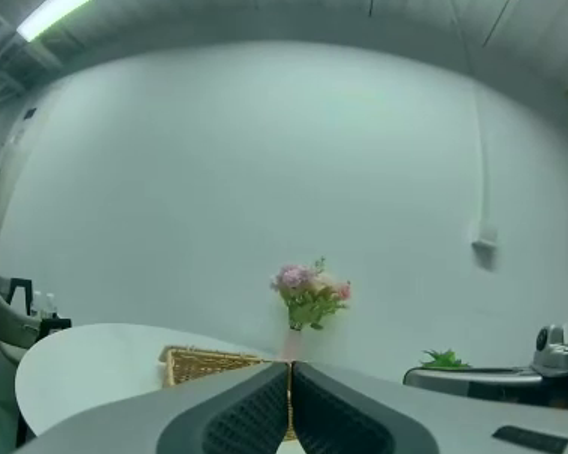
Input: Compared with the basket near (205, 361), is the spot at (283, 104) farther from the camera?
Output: yep
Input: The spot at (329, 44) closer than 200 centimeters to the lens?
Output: yep
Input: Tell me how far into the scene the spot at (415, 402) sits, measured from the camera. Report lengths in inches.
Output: around 2.2 inches
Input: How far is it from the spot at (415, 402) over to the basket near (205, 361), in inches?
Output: around 15.6 inches
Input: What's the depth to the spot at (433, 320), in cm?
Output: around 65.7 centimeters
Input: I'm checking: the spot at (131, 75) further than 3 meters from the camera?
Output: nope
